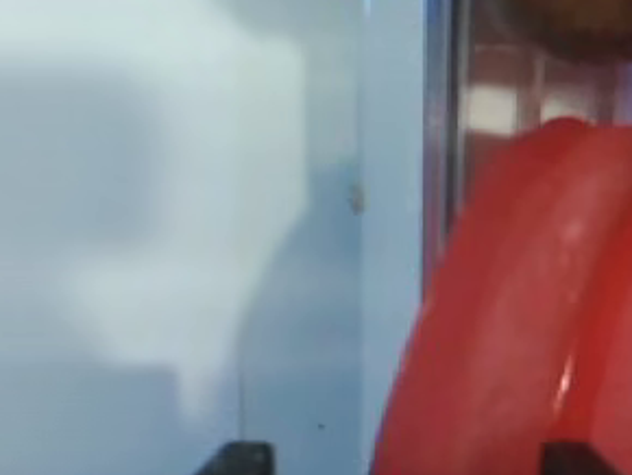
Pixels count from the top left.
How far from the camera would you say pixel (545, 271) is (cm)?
11.3cm or so.
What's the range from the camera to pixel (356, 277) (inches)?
That's 6.5in.
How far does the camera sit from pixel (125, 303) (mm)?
Its depth is about 169mm.
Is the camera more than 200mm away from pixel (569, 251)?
No
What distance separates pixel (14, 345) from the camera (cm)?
It's 17.1cm away.
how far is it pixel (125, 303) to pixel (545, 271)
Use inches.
Best guess: 3.1in.
